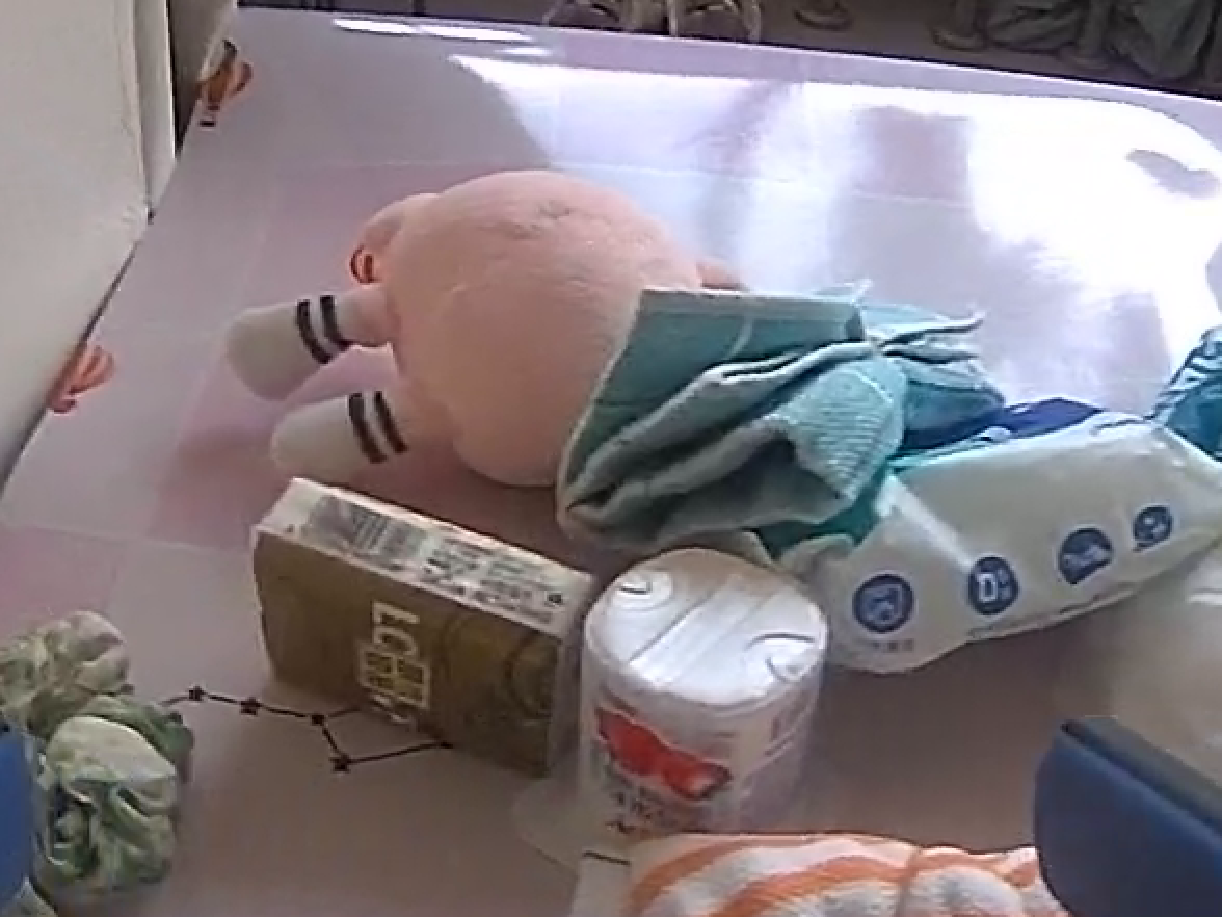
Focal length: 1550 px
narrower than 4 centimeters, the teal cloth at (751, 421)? no
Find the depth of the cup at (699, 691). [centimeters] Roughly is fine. 29 centimeters
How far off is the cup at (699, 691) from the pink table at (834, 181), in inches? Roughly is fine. 12 inches
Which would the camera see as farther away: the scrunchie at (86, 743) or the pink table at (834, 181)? the pink table
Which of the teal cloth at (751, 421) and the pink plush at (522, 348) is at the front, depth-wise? the teal cloth
